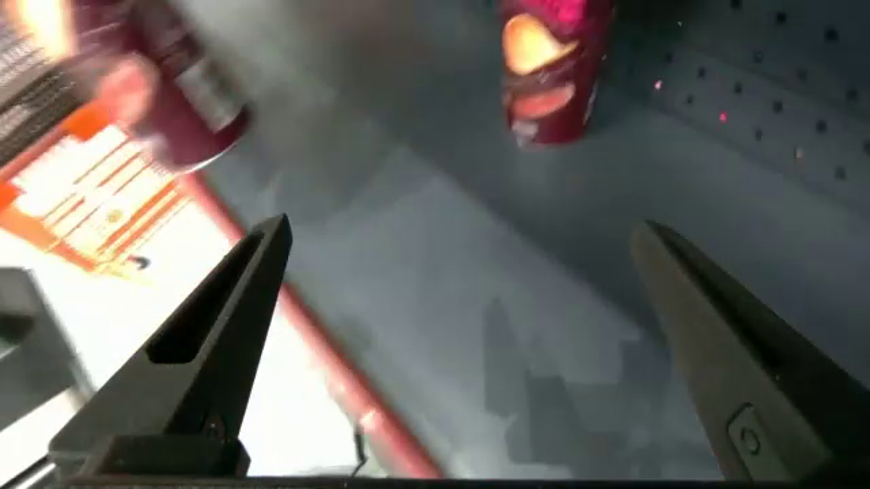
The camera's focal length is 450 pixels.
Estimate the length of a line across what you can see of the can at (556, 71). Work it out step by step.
Physical size ~ 6.0 cm
Edge pixels: (506, 71), (598, 71)
Size in the image = 598 - 506 = 92 px
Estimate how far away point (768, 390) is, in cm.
7.4
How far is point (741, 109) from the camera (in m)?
0.304
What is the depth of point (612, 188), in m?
0.322
